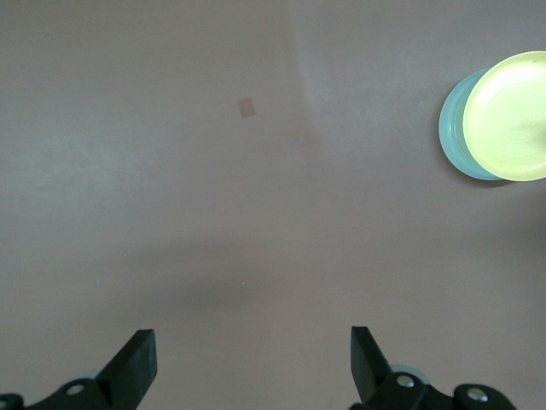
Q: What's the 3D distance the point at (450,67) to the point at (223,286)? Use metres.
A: 0.53
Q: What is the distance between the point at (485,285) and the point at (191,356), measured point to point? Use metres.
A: 0.54
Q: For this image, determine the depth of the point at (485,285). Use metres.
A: 0.57
